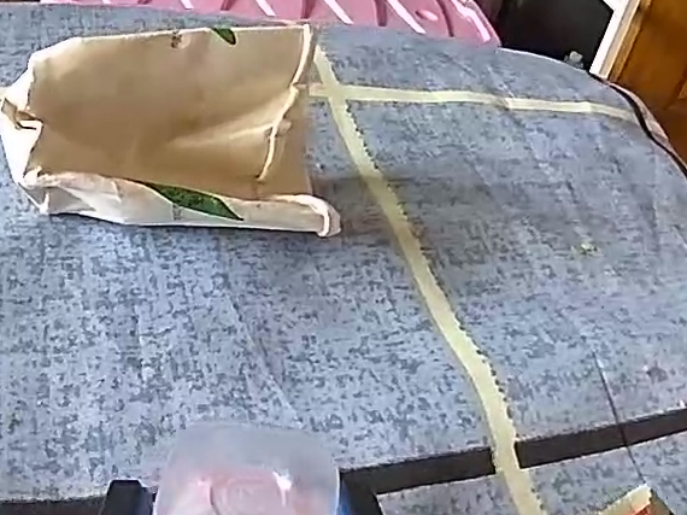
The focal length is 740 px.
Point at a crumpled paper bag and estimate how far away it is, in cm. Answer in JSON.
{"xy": [164, 135], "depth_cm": 19.8}
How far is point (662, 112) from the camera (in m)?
1.079
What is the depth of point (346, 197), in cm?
23.2
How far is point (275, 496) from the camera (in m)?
0.137
